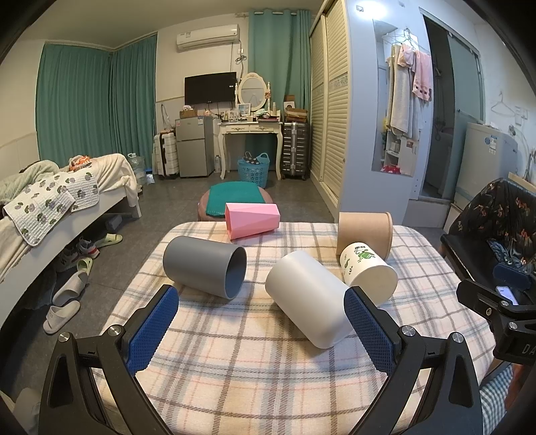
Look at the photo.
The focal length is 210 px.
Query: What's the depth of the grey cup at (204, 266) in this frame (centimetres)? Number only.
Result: 23.8
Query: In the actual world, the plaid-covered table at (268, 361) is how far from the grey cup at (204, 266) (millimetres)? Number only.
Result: 132
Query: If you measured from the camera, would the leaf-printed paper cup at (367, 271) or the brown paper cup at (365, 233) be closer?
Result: leaf-printed paper cup
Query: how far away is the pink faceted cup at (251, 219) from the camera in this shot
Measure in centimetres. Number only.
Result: 37.4
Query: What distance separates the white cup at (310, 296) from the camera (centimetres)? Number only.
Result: 18.9
